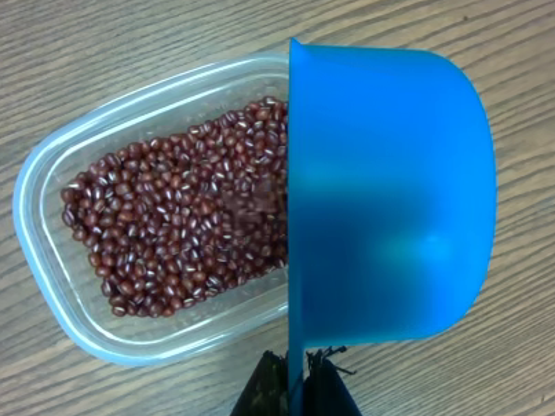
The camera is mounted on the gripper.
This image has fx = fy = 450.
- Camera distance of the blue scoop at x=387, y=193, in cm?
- approximately 9.0 centimetres
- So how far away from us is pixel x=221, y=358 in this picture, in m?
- approximately 0.274 metres
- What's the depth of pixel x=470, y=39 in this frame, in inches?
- approximately 11.2 inches
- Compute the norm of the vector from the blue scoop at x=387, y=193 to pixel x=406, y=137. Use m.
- approximately 0.013 metres
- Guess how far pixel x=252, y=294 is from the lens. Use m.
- approximately 0.242 metres
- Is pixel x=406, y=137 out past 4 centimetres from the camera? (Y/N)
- Y
